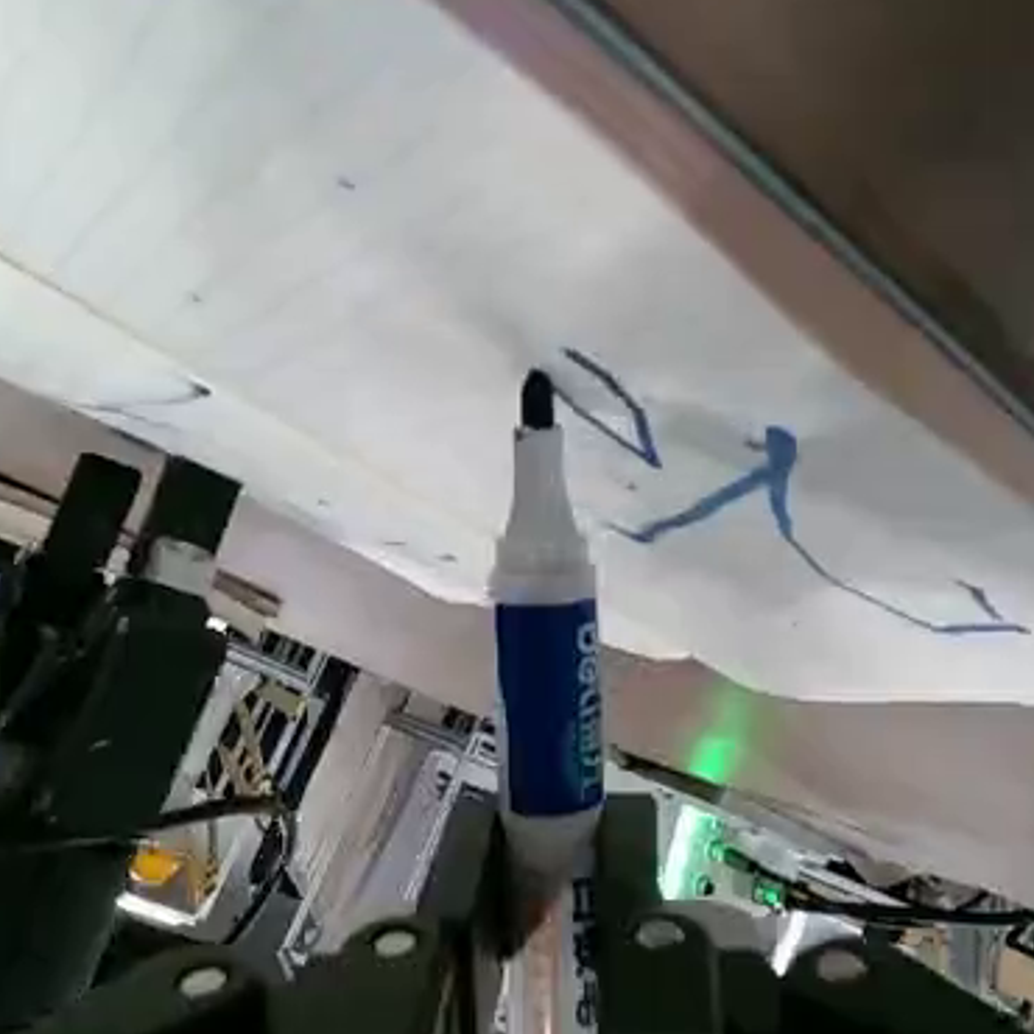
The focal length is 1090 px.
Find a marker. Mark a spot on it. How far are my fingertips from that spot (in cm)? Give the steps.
Where the fingertips would meet: at (561, 836), depth ≈ 15.6 cm
Marker: at (546, 613), depth ≈ 13.2 cm
Ahead = object depth - fingertip depth = 13.2 - 15.6 = -2.4 cm
Right of the fingertips ≈ -0.1 cm
Down from the fingertips ≈ -3.6 cm
Straight-line distance = sqrt(ahead^2 + right^2 + down^2) = sqrt((-2.4)^2 + (-0.1)^2 + (-3.6)^2) = 4.3 cm
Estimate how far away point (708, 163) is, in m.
0.095
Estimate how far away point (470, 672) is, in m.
0.718
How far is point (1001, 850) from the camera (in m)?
0.491
